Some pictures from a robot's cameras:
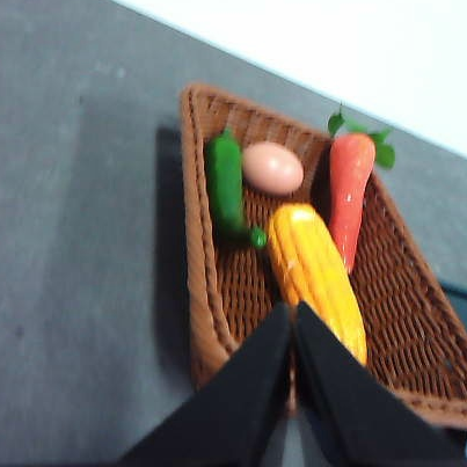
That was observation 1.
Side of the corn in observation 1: right.
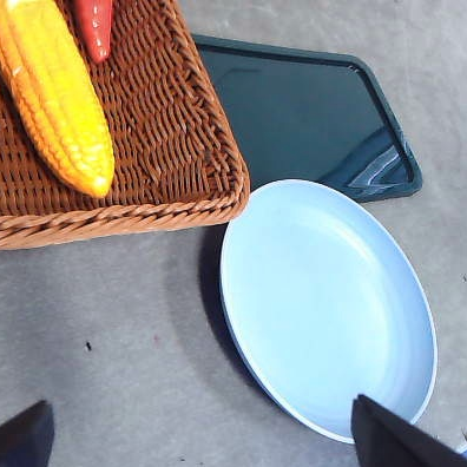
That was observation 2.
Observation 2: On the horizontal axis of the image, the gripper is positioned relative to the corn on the right.
